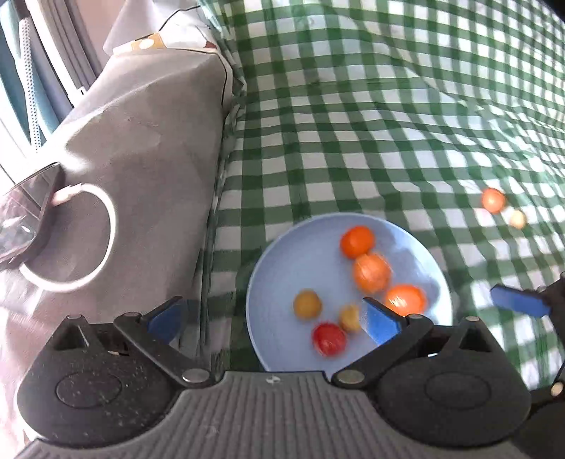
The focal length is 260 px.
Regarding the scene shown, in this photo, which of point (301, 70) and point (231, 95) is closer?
point (231, 95)

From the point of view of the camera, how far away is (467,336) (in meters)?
0.070

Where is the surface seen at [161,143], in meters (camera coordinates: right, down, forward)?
(-0.102, -0.083, 0.213)

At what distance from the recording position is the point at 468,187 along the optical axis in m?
0.311

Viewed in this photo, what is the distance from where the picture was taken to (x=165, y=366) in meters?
0.062

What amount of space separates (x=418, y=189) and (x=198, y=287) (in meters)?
0.302

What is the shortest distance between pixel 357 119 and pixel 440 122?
0.178 m

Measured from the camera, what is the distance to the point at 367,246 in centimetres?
24.3

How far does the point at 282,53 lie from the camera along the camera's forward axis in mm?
414

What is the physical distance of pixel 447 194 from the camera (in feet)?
1.008

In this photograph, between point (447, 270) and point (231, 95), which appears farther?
point (231, 95)

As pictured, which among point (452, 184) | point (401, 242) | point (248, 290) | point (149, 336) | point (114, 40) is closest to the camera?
point (149, 336)

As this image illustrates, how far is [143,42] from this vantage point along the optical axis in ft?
1.136

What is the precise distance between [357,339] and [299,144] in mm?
280

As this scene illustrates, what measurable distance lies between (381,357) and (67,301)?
6.25 inches

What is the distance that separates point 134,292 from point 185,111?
0.204 meters

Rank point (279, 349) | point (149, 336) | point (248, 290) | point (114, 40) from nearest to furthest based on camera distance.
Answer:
point (149, 336)
point (279, 349)
point (248, 290)
point (114, 40)

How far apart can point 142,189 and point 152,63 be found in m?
0.209

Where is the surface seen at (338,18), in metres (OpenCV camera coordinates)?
(0.116, -0.400, 0.351)

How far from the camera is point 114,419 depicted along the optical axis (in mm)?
37

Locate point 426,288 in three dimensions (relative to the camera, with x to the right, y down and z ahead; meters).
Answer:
(0.152, 0.053, 0.229)

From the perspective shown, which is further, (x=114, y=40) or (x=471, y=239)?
(x=114, y=40)

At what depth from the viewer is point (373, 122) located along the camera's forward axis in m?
0.396
